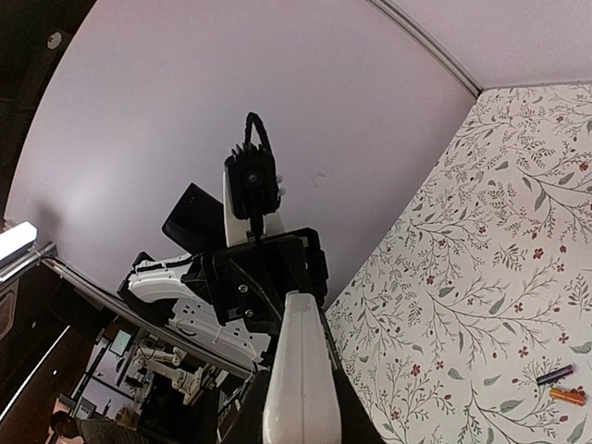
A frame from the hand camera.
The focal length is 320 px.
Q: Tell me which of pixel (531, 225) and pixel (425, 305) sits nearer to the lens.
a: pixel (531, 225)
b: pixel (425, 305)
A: a: pixel (531, 225)
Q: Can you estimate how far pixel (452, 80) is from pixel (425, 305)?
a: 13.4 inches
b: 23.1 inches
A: b: 23.1 inches
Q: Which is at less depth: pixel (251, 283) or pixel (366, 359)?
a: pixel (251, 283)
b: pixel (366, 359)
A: a: pixel (251, 283)
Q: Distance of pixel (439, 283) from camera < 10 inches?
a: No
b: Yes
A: a: No
